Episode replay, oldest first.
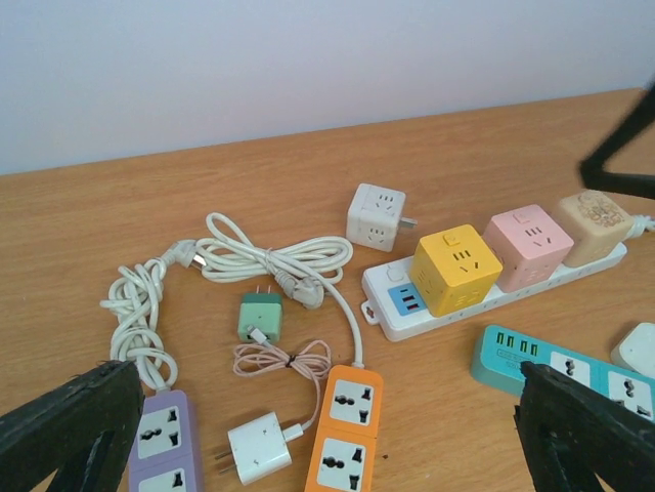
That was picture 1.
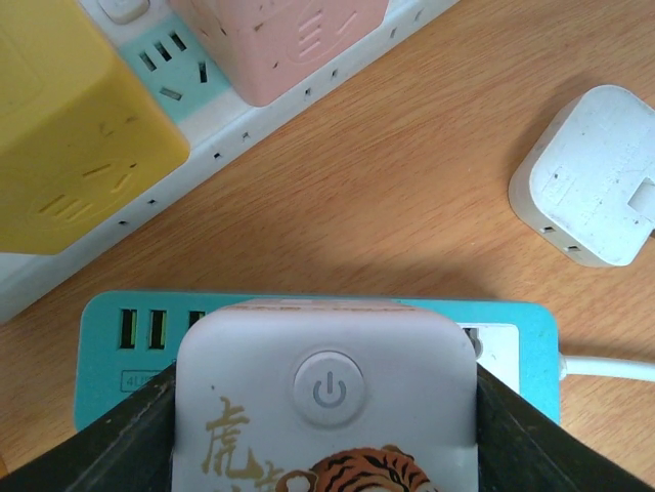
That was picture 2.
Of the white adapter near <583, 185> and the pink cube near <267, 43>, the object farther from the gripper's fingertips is the white adapter.
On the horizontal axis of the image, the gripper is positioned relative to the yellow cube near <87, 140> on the right.
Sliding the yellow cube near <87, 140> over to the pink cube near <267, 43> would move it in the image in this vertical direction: up.
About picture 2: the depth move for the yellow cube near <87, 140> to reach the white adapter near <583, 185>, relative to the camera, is farther
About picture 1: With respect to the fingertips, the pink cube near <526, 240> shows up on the right side of the frame.
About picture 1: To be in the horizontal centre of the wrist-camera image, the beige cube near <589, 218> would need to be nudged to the left.
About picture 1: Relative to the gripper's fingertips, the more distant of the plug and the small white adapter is the small white adapter.
